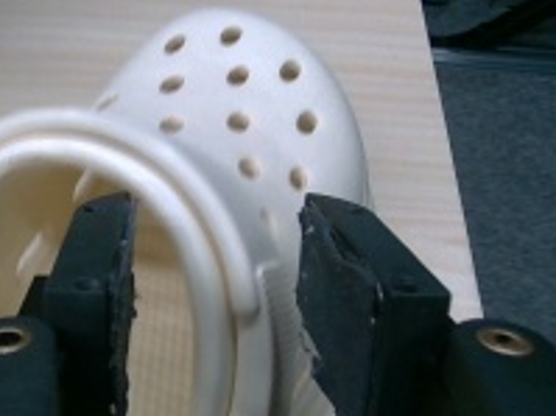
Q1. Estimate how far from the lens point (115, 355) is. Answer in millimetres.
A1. 75 mm from the camera.

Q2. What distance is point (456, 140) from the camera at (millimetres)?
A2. About 1241 mm.

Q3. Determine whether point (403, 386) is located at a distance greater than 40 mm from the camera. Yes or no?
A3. Yes.

